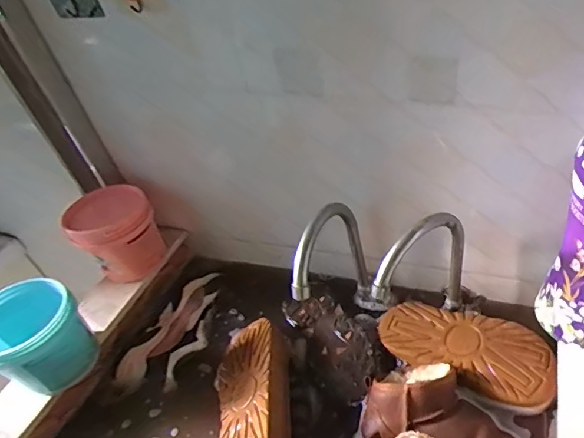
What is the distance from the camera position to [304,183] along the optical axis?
38.71 inches

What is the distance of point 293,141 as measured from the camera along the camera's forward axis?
36.53 inches

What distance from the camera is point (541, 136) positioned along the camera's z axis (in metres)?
0.504

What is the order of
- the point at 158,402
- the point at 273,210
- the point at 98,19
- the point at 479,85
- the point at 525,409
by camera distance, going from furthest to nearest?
the point at 273,210, the point at 158,402, the point at 98,19, the point at 525,409, the point at 479,85

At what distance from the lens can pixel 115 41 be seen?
2.247 ft

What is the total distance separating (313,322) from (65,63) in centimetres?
53.3

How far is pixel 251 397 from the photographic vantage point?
0.655 metres

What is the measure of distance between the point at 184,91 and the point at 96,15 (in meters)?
0.204

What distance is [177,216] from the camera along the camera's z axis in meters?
0.899

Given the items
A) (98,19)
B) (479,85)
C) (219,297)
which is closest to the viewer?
(479,85)

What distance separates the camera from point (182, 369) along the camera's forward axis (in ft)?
2.568

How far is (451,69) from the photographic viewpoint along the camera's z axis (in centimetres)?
50.2

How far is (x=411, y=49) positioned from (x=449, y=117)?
9.7cm

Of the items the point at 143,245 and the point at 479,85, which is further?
the point at 143,245

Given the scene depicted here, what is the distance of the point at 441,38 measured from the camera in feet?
1.587

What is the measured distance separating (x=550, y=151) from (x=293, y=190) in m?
0.565

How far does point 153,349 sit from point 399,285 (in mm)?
414

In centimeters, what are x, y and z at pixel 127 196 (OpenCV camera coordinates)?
(-24.4, -3.5, 77.9)

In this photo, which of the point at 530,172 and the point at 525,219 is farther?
the point at 525,219

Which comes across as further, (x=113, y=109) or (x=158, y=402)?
(x=113, y=109)

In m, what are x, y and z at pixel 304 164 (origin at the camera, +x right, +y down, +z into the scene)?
(0.032, -0.112, 0.962)

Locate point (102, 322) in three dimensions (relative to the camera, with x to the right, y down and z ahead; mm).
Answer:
(-280, 160, 778)

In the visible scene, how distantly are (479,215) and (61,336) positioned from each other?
1.867 ft
